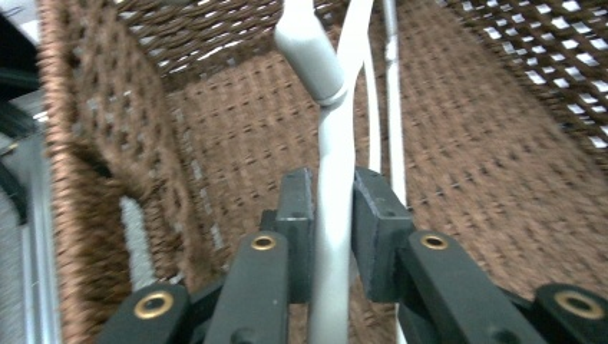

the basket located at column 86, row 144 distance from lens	117 millimeters.
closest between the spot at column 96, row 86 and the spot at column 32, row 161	The spot at column 96, row 86.
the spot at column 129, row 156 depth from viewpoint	146 millimeters.
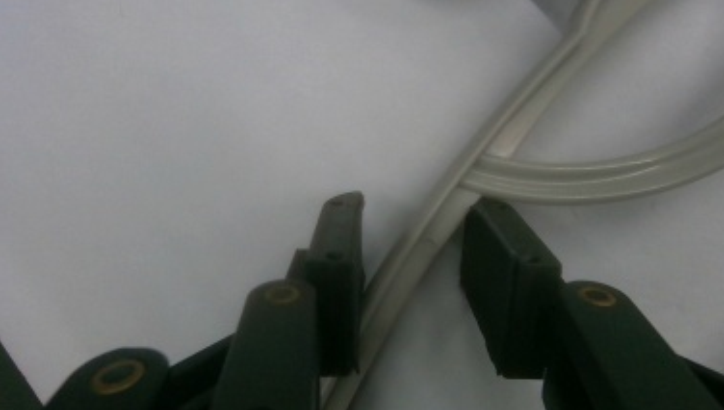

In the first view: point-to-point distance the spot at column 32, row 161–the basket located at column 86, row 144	1185 millimeters.
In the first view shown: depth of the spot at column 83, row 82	134 millimeters.
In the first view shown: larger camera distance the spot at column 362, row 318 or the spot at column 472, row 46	The spot at column 472, row 46.
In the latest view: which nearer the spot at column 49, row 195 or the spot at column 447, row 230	The spot at column 447, row 230.
